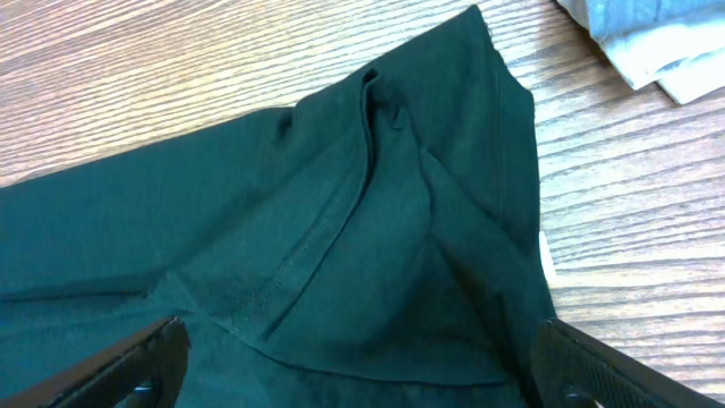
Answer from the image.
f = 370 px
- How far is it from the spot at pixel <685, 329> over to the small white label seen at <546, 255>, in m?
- Around 0.073 m.
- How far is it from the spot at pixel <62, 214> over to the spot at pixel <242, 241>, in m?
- Around 0.146 m.
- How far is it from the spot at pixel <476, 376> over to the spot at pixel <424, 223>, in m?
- Around 0.087 m.
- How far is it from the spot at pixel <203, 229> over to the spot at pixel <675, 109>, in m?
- Around 0.276 m.
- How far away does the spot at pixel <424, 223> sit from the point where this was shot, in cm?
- The depth is 20.2 cm.
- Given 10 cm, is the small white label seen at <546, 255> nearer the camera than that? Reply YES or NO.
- NO
